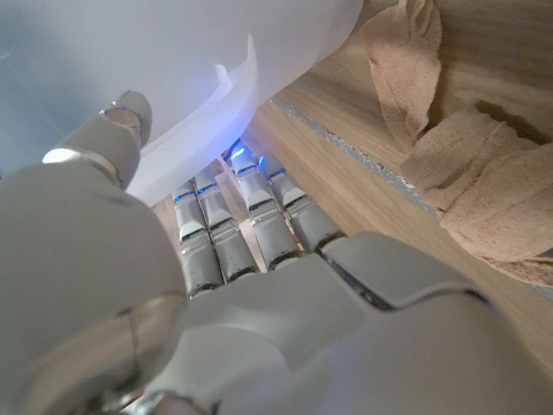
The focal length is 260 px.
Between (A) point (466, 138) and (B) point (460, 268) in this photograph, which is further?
(B) point (460, 268)

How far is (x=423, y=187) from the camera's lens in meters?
0.18

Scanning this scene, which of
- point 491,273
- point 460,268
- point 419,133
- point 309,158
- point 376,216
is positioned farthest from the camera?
point 309,158

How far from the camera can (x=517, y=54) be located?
0.15 metres

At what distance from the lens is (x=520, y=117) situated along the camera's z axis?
0.549ft

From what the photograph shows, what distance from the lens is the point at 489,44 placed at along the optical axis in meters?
0.16

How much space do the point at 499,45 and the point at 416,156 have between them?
6.1 cm

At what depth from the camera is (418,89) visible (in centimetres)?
19.7

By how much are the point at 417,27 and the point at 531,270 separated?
0.15 metres

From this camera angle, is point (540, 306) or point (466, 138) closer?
point (466, 138)

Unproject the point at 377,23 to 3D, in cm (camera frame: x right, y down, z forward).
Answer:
(6.7, -11.7, 19.4)

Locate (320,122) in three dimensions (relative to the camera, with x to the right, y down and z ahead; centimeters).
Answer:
(5.5, -10.3, 35.7)

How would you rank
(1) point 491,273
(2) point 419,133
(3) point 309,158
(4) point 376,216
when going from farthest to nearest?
(3) point 309,158 → (4) point 376,216 → (1) point 491,273 → (2) point 419,133

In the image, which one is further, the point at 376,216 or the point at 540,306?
the point at 376,216

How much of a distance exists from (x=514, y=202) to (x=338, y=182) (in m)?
0.26

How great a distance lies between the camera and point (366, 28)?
0.20m

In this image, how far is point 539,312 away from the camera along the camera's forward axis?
0.23 meters

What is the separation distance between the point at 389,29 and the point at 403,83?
37 mm

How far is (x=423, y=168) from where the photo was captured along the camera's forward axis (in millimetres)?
175

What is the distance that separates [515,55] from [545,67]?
1.4cm

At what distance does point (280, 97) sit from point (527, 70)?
30.8 cm

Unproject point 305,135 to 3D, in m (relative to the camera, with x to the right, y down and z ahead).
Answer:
(0.041, -0.102, 0.411)

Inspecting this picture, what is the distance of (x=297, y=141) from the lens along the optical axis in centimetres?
45.1
